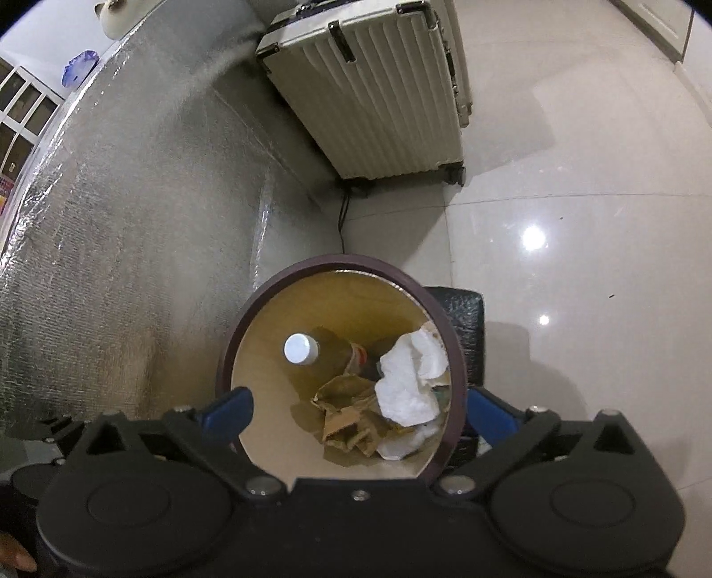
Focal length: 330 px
<question>Point (x=517, y=99) — depth, in centimeters?</question>
<answer>It's about 83.7 centimeters away.</answer>
<question>I want to know how far point (x=542, y=287) is from the camera. Report lengths in centimeters.</question>
<answer>70.0 centimeters, roughly.</answer>
<question>Measure point (x=339, y=413) to the white cap at (x=301, y=349), straight line. Report lengths in centimeters. Answer missing if you can't see it.</question>
<answer>It's about 10.6 centimeters.</answer>
<question>Locate a white crumpled tissue and estimate the distance from the camera (centimeters). Answer missing if you can't see it.</question>
<answer>(x=407, y=378), 37.2 centimeters</answer>
<question>Find the cream ribbed suitcase. Give the pixel, then the depth in centimeters. Answer missing if you can't see it.</question>
<answer>(x=373, y=97), 57.8 centimeters</answer>
